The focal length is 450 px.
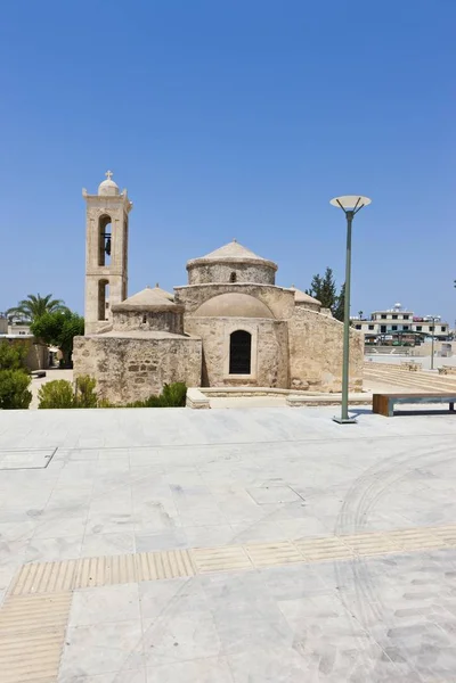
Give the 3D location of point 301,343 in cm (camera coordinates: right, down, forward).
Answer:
(283, 7, 1741)

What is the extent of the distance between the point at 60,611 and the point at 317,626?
59.3 inches

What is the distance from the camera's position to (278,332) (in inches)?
659

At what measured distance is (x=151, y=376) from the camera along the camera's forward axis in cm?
1491

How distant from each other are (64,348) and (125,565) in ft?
99.7

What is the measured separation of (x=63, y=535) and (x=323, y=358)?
578 inches

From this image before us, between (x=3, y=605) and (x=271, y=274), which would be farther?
(x=271, y=274)

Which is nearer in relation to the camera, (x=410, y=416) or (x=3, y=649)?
(x=3, y=649)

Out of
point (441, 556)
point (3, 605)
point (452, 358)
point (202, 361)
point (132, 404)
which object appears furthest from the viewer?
point (452, 358)

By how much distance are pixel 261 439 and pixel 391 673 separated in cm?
461

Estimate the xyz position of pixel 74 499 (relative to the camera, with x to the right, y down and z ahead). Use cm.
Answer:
(-149, 153, 438)

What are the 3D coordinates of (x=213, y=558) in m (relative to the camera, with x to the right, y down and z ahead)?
(-0.10, 1.60, 3.32)

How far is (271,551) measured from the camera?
3438 mm

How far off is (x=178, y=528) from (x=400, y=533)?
6.13 feet

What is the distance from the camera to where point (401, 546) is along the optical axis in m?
3.56

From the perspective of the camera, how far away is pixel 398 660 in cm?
234

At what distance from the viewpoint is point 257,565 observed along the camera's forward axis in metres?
3.25

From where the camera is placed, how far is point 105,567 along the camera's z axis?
3.17 meters

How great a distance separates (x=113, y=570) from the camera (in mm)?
3139

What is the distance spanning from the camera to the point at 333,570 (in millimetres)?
3193

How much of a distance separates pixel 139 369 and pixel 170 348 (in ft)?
3.97

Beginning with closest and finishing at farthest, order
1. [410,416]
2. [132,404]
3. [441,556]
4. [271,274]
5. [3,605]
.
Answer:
[3,605] → [441,556] → [410,416] → [132,404] → [271,274]

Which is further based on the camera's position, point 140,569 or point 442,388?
point 442,388
